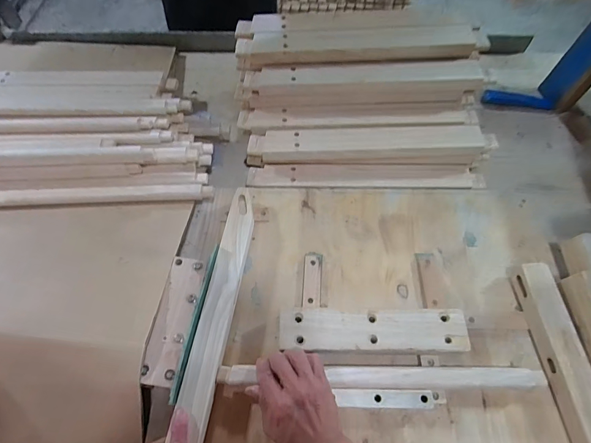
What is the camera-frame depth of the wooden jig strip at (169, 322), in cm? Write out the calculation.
Edge pixels: (192, 258), (152, 386)
Real span across the view ≈ 18.5 cm
Apparent span = √((192 - 152)² + (386 - 258)²) = 134 px
Focal length ≈ 350 px
Distance from the camera = focal length × real span / apparent span = 350 × 18.5 / 134 = 48.3 cm
